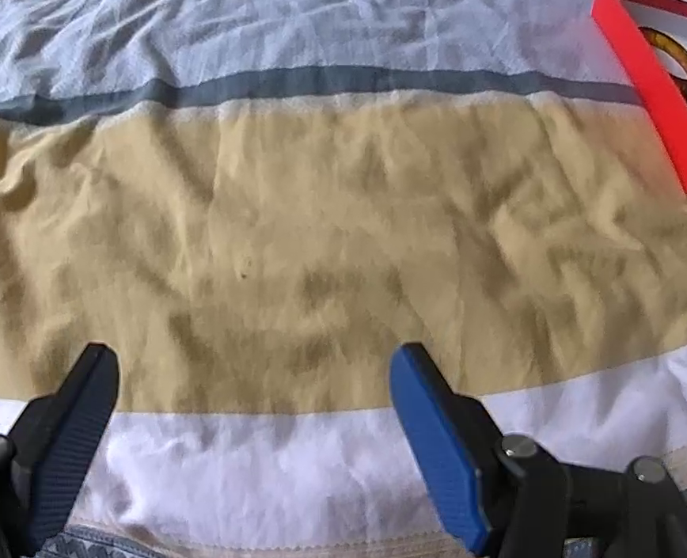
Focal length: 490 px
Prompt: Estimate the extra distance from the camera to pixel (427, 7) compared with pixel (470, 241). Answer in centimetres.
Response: ~11.4 centimetres.

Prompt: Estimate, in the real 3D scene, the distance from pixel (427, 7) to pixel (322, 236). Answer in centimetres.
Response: ~23.3 centimetres.

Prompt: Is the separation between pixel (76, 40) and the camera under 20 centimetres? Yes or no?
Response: No.

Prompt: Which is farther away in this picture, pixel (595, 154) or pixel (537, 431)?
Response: Pixel (595, 154).

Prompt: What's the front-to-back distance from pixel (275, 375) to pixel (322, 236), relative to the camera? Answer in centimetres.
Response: ~2.9 centimetres.

